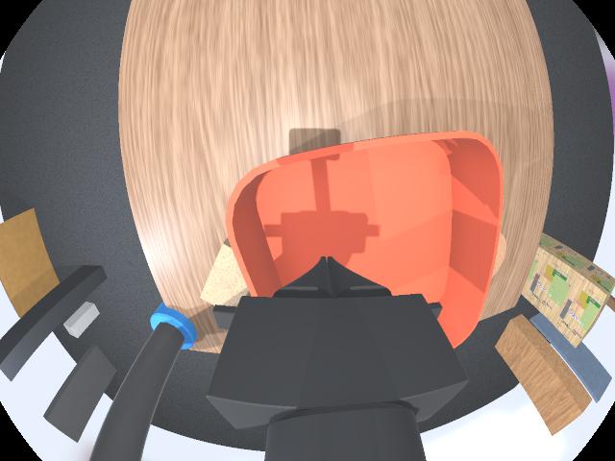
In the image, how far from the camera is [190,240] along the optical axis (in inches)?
10.17

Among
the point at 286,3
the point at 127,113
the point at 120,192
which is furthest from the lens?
the point at 120,192

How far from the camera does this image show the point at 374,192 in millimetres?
238

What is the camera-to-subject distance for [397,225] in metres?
0.252

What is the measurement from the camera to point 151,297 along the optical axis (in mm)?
1094

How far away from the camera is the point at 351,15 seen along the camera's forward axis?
0.532ft

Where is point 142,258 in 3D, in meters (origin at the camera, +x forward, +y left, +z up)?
(0.996, 0.940, -0.162)

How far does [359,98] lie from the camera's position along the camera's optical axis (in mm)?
202

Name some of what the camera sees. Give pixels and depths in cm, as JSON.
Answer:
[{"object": "box", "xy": [225, 279], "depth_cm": 25.1}, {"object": "bin", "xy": [378, 219], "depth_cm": 24.9}]

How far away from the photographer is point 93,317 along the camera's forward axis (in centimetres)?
110.7

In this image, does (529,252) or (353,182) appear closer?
(353,182)

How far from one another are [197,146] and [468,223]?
33.2 cm

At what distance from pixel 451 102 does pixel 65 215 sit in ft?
6.703

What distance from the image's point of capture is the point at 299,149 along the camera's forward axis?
0.223 meters

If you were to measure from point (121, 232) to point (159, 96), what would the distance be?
3.841 feet

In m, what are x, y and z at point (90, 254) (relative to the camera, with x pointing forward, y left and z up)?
(0.989, 1.517, -0.172)

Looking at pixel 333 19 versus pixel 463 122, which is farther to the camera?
pixel 463 122

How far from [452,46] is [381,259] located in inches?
12.21
